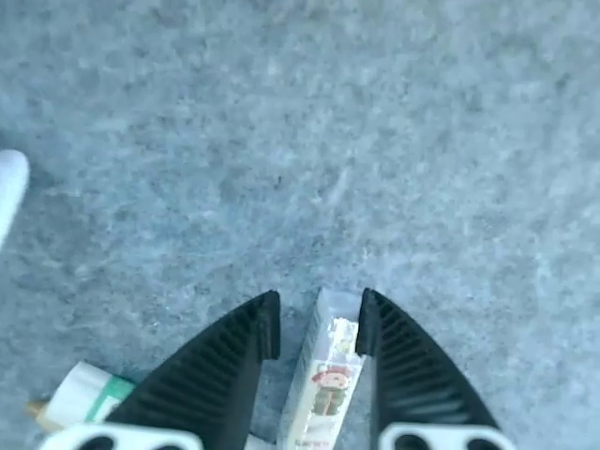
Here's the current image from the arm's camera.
1. Compare the depth of the spot at pixel (x=430, y=405) and the eraser seen at (x=322, y=389). Which is farther?
Looks like the eraser seen at (x=322, y=389).
2. Let me know the depth of the spot at pixel (x=290, y=176). [centimeters] Roughly is fine.
That's 12 cm.
3. How much further away from here is the spot at pixel (x=219, y=268) than the spot at pixel (x=142, y=428)? [centimeters] Roughly is fine.
The gap is 6 cm.
